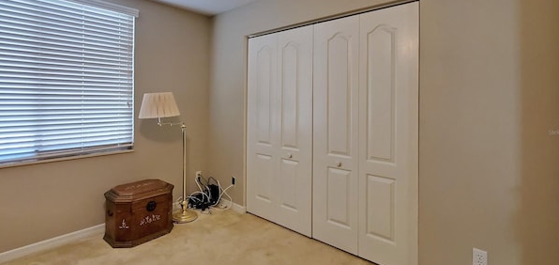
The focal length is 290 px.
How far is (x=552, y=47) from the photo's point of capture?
5.12 feet

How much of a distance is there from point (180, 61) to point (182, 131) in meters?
0.80

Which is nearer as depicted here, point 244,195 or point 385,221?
point 385,221

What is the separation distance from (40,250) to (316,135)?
99.0 inches

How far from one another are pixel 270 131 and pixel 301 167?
53 cm

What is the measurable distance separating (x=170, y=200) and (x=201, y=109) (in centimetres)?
121

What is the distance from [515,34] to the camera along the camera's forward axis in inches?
65.5

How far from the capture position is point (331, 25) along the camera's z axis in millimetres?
2485

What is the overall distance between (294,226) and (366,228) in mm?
754

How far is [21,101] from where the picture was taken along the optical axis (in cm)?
232

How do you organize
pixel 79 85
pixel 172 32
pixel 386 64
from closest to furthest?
1. pixel 386 64
2. pixel 79 85
3. pixel 172 32

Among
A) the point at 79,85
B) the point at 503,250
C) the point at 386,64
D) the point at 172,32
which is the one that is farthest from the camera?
the point at 172,32

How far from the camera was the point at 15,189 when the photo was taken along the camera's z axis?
232 centimetres

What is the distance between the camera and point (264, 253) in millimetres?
2436

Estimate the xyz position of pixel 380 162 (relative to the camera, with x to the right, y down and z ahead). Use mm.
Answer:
(769, 226, 2254)

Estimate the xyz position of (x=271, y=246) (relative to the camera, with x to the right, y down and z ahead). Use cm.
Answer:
(-7, 99, 255)

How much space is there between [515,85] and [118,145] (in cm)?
322

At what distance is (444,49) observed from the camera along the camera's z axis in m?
1.91

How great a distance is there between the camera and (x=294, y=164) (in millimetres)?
2858

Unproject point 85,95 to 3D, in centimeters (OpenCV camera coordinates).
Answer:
(-178, -34, 268)

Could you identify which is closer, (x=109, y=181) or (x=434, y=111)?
(x=434, y=111)

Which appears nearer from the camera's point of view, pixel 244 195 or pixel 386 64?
pixel 386 64

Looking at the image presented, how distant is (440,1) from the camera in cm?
191
